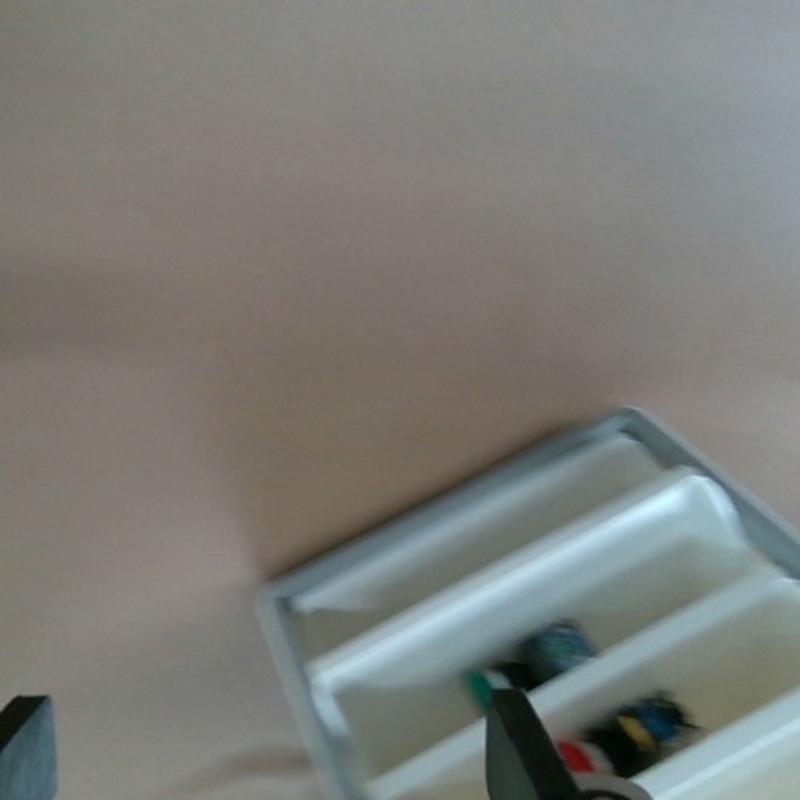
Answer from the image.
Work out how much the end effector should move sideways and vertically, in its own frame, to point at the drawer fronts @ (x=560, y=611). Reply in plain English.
You'd move 0.159 m right and 0.075 m down.
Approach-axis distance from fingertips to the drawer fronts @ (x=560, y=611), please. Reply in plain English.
Roughly 0.287 m.
